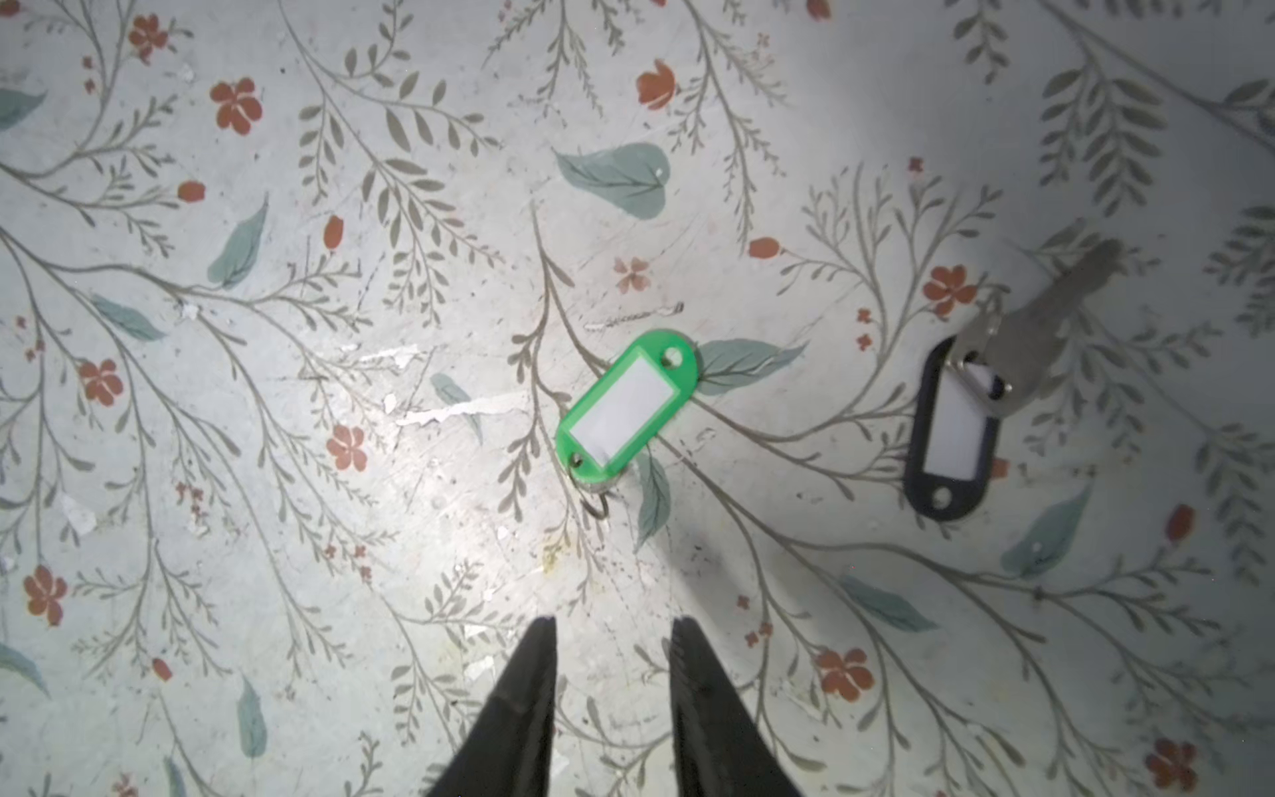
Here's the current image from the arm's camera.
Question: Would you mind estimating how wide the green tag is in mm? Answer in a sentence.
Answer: The true width of the green tag is 22 millimetres.

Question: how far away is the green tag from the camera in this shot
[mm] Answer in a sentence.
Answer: The z-distance from the camera to the green tag is 129 millimetres.

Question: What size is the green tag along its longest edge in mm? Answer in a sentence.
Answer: The estimated length of the green tag is 50 millimetres.

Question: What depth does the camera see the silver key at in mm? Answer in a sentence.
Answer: The z-distance from the camera to the silver key is 118 millimetres.

